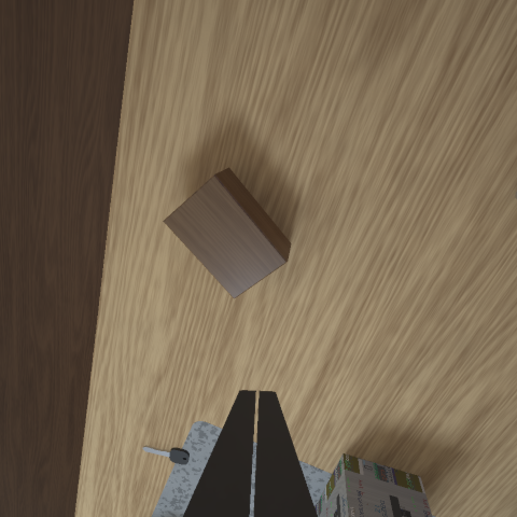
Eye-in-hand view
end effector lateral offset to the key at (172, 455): 98 millimeters to the left
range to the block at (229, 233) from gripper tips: 112 millimeters
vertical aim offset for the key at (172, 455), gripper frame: 231 millimeters down
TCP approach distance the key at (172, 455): 153 millimeters
